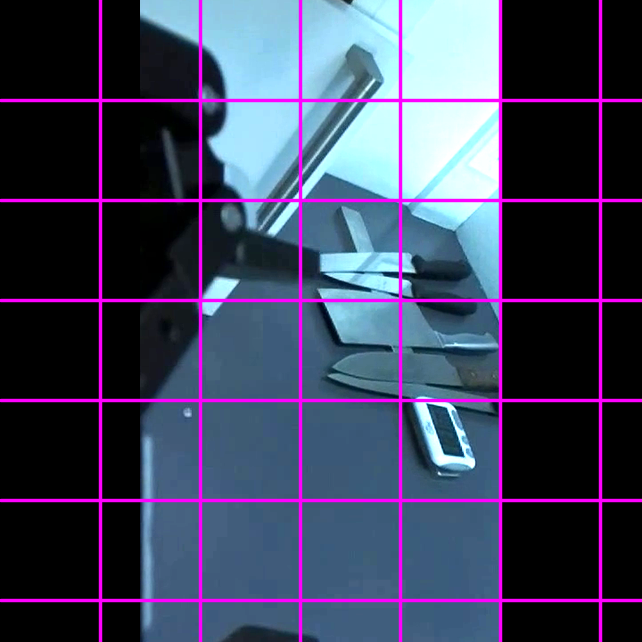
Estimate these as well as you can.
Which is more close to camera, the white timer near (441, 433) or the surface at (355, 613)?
surface at (355, 613)

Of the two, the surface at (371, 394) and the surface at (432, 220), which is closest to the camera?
surface at (371, 394)

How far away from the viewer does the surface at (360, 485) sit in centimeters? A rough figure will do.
59

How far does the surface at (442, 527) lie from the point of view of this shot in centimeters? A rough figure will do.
62

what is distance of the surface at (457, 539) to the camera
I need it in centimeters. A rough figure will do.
63

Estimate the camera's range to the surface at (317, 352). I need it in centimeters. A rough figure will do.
67

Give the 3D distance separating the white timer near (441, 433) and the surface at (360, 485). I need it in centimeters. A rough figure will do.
12

